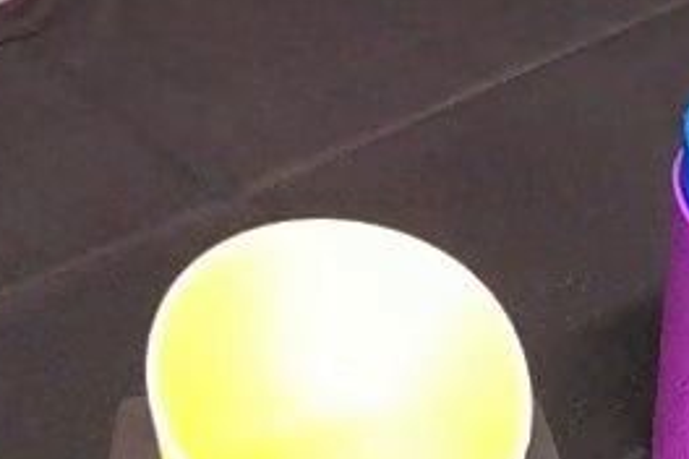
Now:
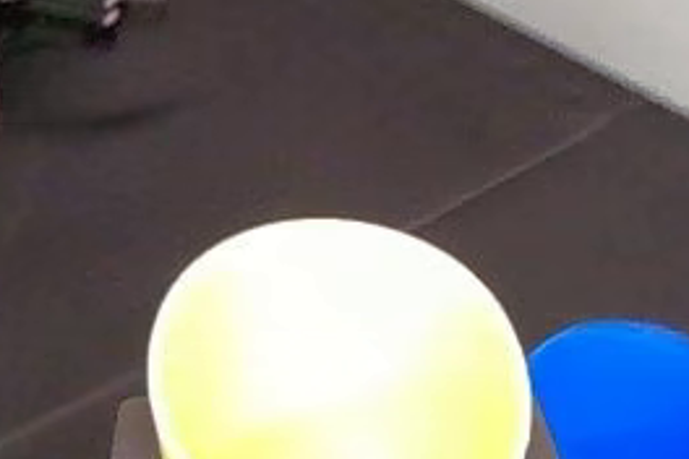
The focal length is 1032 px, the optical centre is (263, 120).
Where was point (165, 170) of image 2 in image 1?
[255, 12]
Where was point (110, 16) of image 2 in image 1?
out of view
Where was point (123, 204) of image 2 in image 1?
[206, 45]
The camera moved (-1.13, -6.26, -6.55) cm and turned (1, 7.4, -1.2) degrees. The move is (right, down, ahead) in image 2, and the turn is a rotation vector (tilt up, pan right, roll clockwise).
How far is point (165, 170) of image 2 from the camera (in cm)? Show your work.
In image 1: (255, 12)
Lens distortion: small
Corrected for the turn = (255, 12) rotated by (-1, -7.4, 1.2) degrees = (123, 28)
Disparity in y = 28 − 170 = -142 px
Pixels from centre = 28 − 120 = -92 px
Depth = (focal length × move down − pixels from centre × move ahead) / disparity = (1032 × (-6.26) − (-92) × (-6.55)) / (-142) = (-6460.32 − 602.6) / (-142) = -7062.92 / (-142) = 49.7 cm
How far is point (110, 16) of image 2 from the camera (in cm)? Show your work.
In image 1: out of view, so can't triangulate
Depth ≈ 43.8 cm
